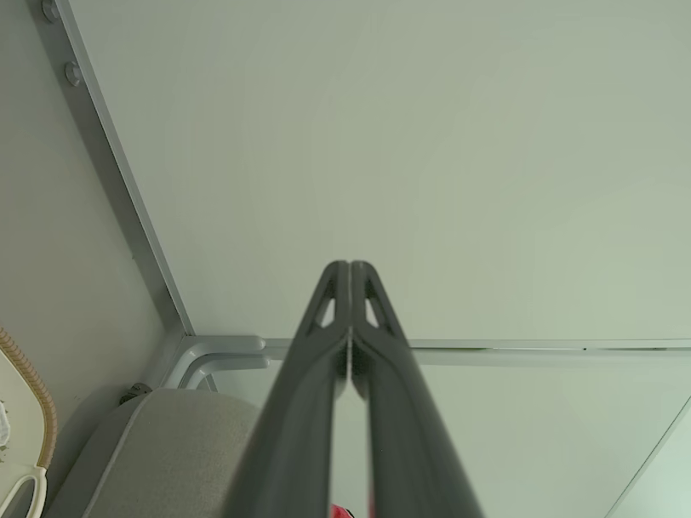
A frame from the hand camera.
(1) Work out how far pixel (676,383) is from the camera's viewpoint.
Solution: approx. 31.3 inches
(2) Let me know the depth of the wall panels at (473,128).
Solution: approx. 24.7 inches
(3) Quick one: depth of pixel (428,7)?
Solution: approx. 21.9 inches
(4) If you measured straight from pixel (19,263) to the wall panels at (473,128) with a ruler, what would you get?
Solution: approx. 27.5 inches
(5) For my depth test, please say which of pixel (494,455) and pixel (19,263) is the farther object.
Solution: pixel (494,455)
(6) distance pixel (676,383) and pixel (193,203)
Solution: approx. 39.1 inches
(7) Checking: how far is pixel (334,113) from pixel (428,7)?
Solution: approx. 7.4 inches
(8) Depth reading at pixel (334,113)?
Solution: approx. 25.2 inches
